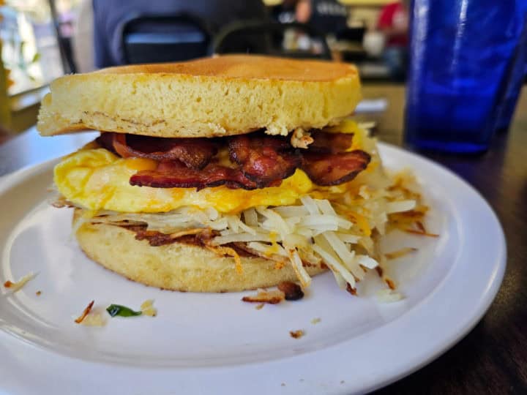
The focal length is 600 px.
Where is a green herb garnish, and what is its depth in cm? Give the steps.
Position in the image: (121, 311)
Endpoints: (106, 309), (142, 313)
Apparent span = sqrt((142 - 106)**2 + (313 - 309)**2) = 36 px
Real span ~ 1.3 cm
Depth = focal length * real span / apparent span = 600 * 1.3 / 36 = 21.7 cm
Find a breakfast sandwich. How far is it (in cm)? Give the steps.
Position in the image: (225, 172)
Endpoints: (38, 129), (424, 211)
Apparent span = sqrt((424 - 38)**2 + (211 - 129)**2) = 395 px
Real span ~ 15.1 cm
Depth = focal length * real span / apparent span = 600 * 15.1 / 395 = 22.9 cm
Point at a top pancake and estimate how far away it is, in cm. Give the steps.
Position in the image: (202, 96)
Endpoints: (42, 105), (358, 90)
Apparent span = sqrt((358 - 42)**2 + (105 - 90)**2) = 316 px
Real span ~ 11.5 cm
Depth = focal length * real span / apparent span = 600 * 11.5 / 316 = 21.8 cm
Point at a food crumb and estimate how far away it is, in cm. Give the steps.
Position in the image: (266, 297)
Endpoints: (241, 299), (285, 295)
Apparent span = sqrt((285 - 241)**2 + (299 - 295)**2) = 44 px
Real span ~ 1.6 cm
Depth = focal length * real span / apparent span = 600 * 1.6 / 44 = 21.8 cm
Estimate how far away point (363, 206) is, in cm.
24.9
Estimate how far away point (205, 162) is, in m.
0.224
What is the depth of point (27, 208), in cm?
28.4
